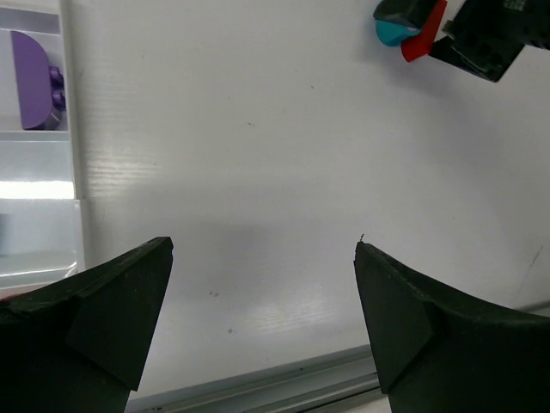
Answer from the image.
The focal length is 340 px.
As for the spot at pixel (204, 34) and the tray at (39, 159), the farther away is the spot at pixel (204, 34).
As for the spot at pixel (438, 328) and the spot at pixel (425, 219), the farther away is the spot at pixel (425, 219).
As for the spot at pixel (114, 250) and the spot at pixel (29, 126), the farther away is the spot at pixel (114, 250).
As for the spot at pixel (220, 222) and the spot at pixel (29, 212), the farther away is the spot at pixel (220, 222).
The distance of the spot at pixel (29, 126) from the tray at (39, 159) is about 0.036m.
